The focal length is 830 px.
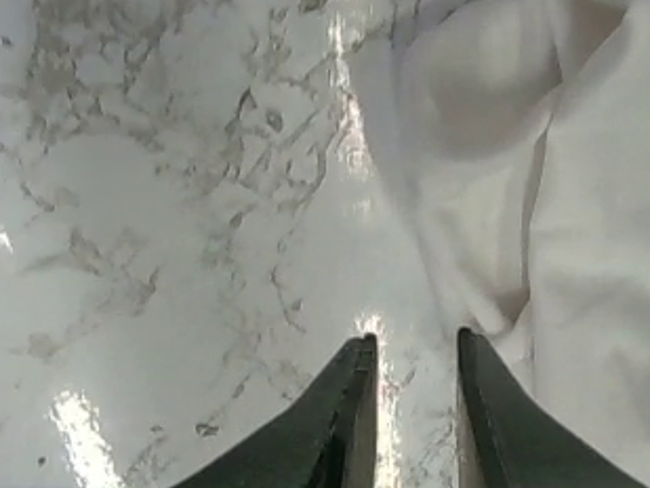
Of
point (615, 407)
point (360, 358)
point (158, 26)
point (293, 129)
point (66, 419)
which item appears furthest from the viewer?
point (615, 407)

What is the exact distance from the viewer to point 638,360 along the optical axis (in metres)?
0.25

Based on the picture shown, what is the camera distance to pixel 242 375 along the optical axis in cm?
23.8

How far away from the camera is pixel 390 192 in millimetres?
218

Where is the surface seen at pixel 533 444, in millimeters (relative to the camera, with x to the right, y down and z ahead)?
(23, 23, 90)

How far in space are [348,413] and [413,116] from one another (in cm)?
11.7

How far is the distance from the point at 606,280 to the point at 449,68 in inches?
3.23

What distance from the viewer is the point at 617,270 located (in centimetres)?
23.2

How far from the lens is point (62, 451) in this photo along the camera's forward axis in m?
0.23

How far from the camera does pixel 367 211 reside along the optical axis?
0.720 feet

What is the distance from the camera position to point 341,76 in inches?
7.77

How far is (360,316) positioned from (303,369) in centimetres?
2.3

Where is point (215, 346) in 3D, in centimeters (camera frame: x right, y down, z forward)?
(-2.9, 2.8, 23.0)

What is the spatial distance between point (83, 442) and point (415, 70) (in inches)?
5.35

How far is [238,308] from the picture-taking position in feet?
0.74

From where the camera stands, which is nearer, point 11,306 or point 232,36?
point 232,36

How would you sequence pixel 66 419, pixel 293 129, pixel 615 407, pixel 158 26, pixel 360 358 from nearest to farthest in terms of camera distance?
pixel 360 358 → pixel 158 26 → pixel 293 129 → pixel 66 419 → pixel 615 407

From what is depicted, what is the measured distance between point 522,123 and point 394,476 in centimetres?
14.0

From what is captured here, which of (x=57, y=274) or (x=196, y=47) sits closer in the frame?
(x=196, y=47)

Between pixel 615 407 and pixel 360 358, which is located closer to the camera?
pixel 360 358

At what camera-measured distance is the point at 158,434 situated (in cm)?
24.2

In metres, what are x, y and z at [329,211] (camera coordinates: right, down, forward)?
(0.002, -0.008, 0.216)

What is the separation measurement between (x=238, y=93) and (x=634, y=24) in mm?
89
